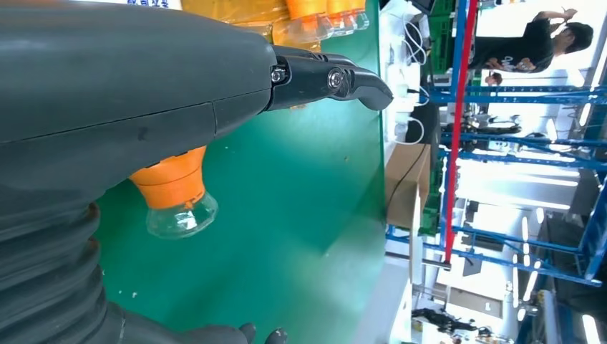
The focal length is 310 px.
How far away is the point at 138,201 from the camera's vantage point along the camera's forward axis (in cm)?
27.0
